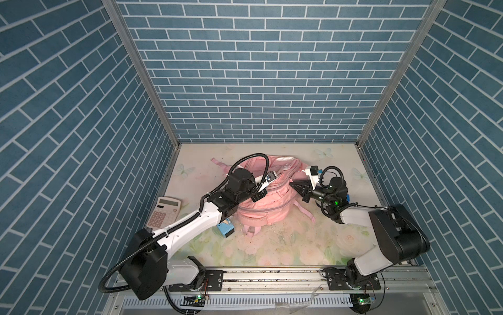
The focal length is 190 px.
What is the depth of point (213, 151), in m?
1.195
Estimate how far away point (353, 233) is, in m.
0.883
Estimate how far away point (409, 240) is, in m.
0.465
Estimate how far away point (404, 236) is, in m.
0.472
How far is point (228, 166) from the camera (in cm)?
108.6
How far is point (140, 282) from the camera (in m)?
0.409
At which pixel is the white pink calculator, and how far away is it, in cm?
(165, 211), 91.8 cm
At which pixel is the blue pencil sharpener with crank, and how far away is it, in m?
(226, 227), 0.826 m
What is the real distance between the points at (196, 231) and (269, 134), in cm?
82.7
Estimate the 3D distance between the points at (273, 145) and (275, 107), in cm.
26.4
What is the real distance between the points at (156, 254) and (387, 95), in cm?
117.6
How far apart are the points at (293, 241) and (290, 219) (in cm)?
10.6
